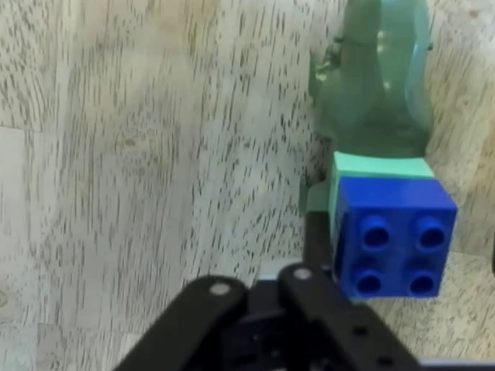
Stitching this image onto the right end of a panorama, would the blue plastic block at <395, 212> sit nearer the stitch line than the far edge?
No.
With the camera held level facing north, which way from centre lies the mint-green block at <350, 165>, west or east?
East.
